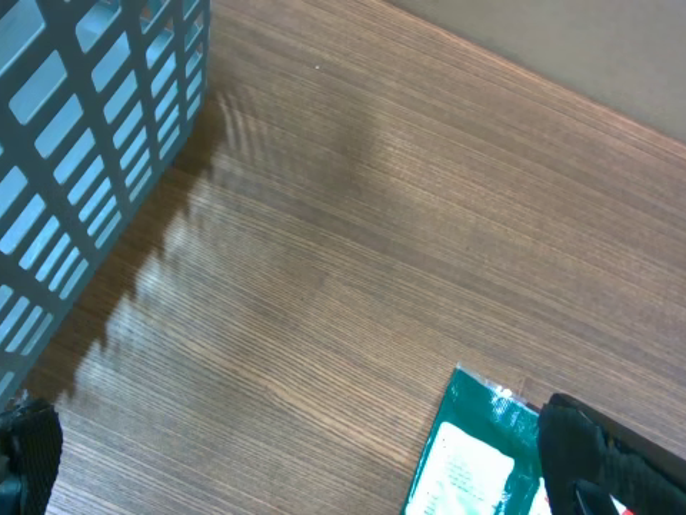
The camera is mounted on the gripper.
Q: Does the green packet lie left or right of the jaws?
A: Right
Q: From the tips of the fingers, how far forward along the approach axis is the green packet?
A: Roughly 5.5 in
